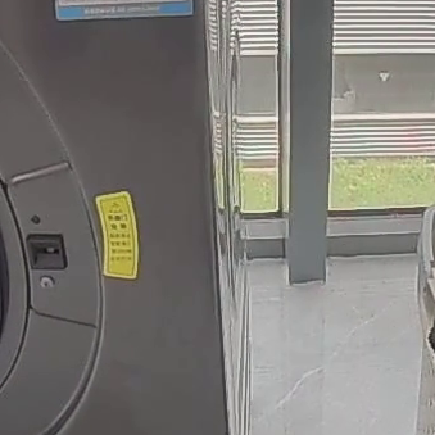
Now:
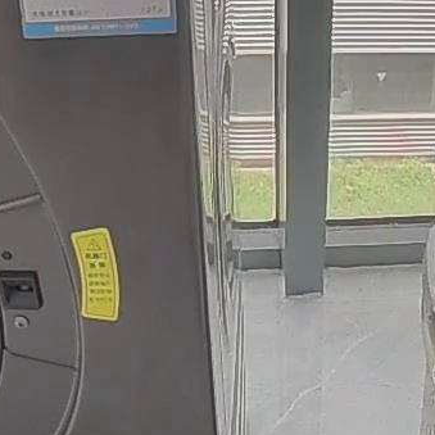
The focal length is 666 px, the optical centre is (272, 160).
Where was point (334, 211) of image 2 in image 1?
[336, 203]
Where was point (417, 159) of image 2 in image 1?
[421, 159]
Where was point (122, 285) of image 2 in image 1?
[141, 245]
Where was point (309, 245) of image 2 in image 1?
[312, 234]
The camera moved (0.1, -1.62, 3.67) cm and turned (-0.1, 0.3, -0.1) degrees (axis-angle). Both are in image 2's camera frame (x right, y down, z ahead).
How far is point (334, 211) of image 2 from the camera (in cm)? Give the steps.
In image 1: (336, 203)
Lens distortion: small
With the camera's turn undone = (336, 203) rotated by (0.1, -0.3, 0.1) degrees = (332, 202)
Parallax in y = 202 − 211 = -9 px, too small to triangulate
Depth ≈ 123.4 cm
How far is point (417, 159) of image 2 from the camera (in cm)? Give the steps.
In image 1: (421, 159)
Lens distortion: small
With the camera's turn undone = (421, 159) rotated by (0.1, -0.3, 0.1) degrees = (417, 158)
Parallax in y = 158 − 159 = -1 px, too small to triangulate
Depth ≈ 120.7 cm
